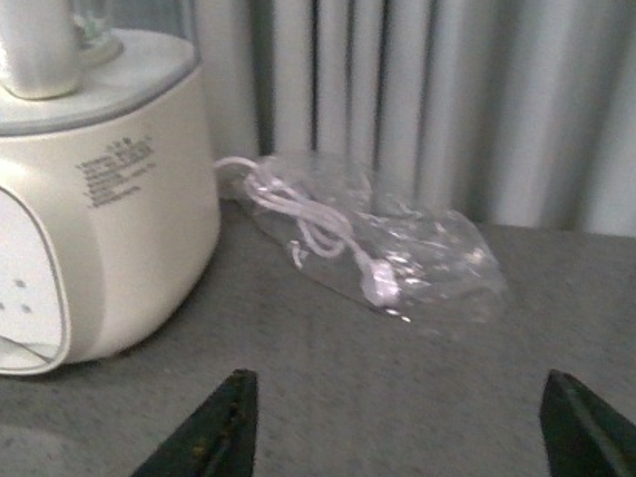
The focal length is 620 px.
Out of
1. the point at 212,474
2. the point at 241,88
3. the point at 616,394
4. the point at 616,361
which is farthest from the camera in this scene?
the point at 241,88

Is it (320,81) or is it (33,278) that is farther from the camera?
(320,81)

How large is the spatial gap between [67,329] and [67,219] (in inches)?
2.49

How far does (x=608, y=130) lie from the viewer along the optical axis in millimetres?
529

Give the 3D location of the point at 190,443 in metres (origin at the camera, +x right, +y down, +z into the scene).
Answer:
(-0.016, 0.026, 0.079)

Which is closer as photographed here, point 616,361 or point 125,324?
point 125,324

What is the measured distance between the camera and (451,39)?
0.483 metres

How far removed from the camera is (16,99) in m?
0.318

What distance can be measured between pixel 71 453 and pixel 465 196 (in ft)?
1.306

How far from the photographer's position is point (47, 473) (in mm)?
324

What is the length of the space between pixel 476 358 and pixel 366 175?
0.628ft

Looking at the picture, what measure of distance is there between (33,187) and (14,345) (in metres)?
0.100

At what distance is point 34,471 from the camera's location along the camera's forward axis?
1.066 feet

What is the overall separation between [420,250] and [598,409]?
36.3cm

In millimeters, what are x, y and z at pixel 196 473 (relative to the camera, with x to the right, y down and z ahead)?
(-14, 28, 73)

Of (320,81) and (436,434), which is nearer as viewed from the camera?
(436,434)

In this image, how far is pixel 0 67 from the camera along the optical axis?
0.334 m

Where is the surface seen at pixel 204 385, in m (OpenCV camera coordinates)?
(-0.070, 0.091, 0.383)

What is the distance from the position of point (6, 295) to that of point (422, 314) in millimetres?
265

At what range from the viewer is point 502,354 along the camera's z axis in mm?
411

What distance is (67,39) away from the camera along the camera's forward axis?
0.311 metres

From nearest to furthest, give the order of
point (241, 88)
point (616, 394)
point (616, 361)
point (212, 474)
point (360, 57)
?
point (212, 474), point (616, 394), point (616, 361), point (360, 57), point (241, 88)

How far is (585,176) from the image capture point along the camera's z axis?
0.562 meters
